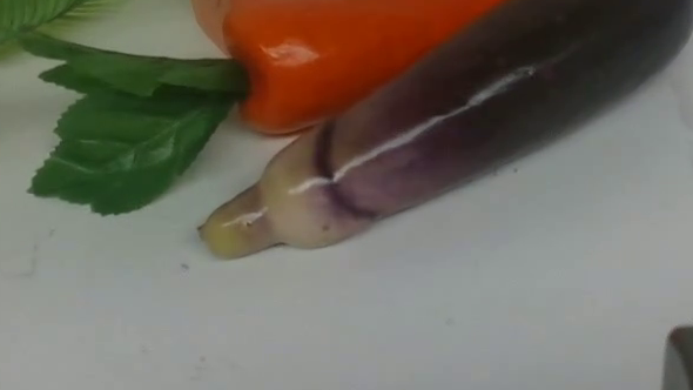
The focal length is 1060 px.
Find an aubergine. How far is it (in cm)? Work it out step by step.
Location: (578, 38)
Endpoints: (419, 60), (487, 171)
Size in the image = √((487 - 419)² + (171 - 60)²) = 130 px
Actual size ≈ 3.6 cm
Depth = focal length · actual size / size in the image = 1060 · 3.6 / 130 = 29.4 cm
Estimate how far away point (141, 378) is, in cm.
26.4
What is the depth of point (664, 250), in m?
0.285
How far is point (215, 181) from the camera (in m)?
0.315
